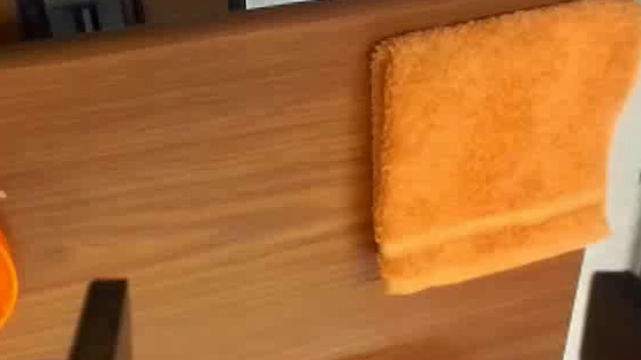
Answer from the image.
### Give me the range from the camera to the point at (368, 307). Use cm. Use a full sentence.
The z-distance from the camera to the point at (368, 307) is 59.5 cm.

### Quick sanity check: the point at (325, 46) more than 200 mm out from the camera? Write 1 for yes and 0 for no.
1

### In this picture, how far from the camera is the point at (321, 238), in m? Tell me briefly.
The depth of the point at (321, 238) is 0.552 m.

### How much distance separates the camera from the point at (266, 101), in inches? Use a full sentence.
The distance between the lens and the point at (266, 101) is 19.4 in.

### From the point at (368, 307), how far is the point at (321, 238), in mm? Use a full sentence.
The actual distance between the point at (368, 307) and the point at (321, 238) is close to 74 mm.

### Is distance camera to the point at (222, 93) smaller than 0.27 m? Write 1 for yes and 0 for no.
0

